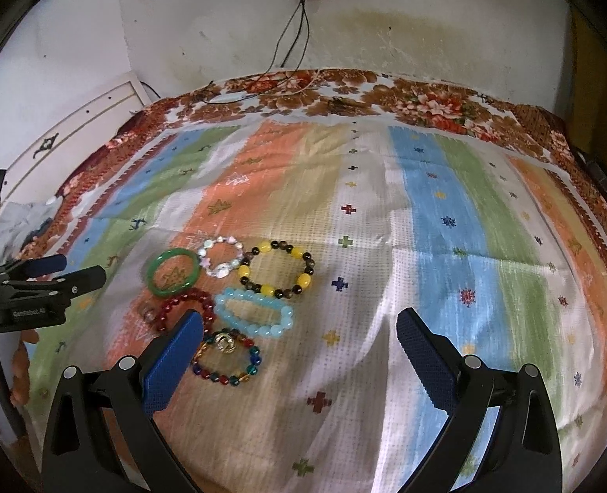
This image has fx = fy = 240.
From this vantage point, how far off is the spot at pixel (x=451, y=256)? A rough figure will do. Tell me briefly.
=> About 25 cm.
Which one's nearer, the spot at pixel (x=460, y=183) or the spot at pixel (x=369, y=117)? Tell me briefly.
=> The closer one is the spot at pixel (x=460, y=183).
How much more depth does the spot at pixel (x=128, y=141) have than the spot at pixel (x=459, y=157)? A rough figure will do. Tell me briefly.
=> About 24 cm further away.
Tell me how far into the scene the spot at pixel (x=382, y=68) sits, measured from the camera. A rough figure will do. Tell me briefly.
=> I'd say 69 cm.
Depth to the spot at pixel (x=200, y=355), please. A rough figure will do. Tell me briefly.
=> About 19 cm from the camera.
Estimate the real-world distance between the spot at pixel (x=459, y=157) and the spot at pixel (x=451, y=256). A rough figure will do. Tell me briefly.
=> About 31 cm, straight-line.
Can you measure the spot at pixel (x=200, y=355) to the spot at pixel (x=382, y=68)? A rough figure will do. Tell me briefly.
=> It comes to 100 cm.
How far apart, point to point, are the spot at pixel (x=460, y=183) and the spot at pixel (x=128, y=141)? A rough figure will do. Tell me briefly.
=> They're about 101 cm apart.
